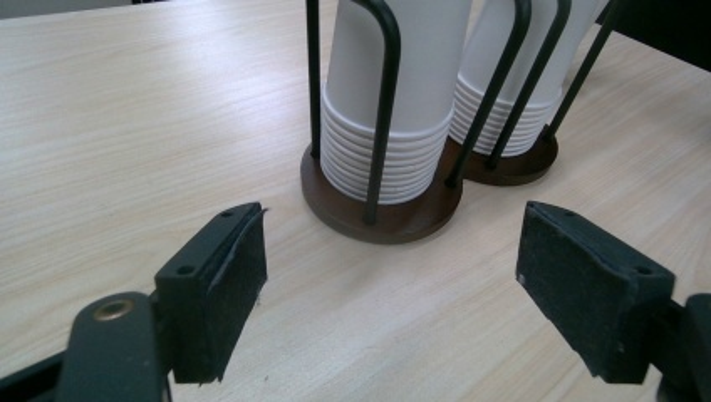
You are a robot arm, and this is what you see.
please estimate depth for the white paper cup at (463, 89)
24.4cm.
